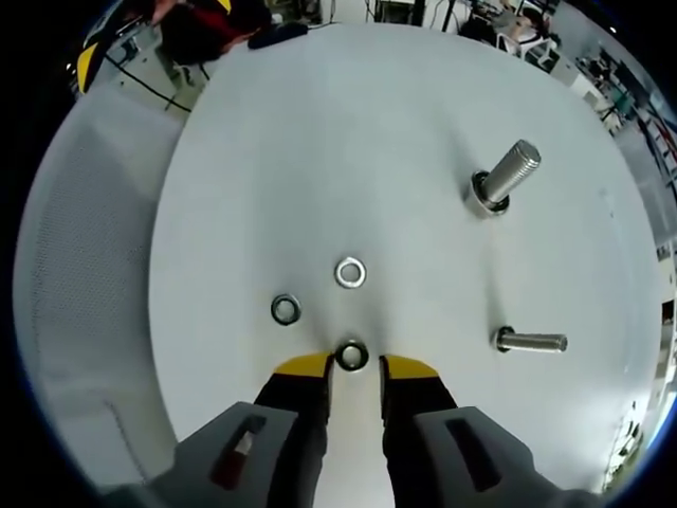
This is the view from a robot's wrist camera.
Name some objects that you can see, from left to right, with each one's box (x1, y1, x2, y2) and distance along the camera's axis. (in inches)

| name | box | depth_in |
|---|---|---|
| metal ring washer | [271, 293, 301, 326] | 5.2 |
| metal ring washer | [334, 339, 369, 371] | 4.9 |
| silver metal bolt | [466, 140, 542, 217] | 5.0 |

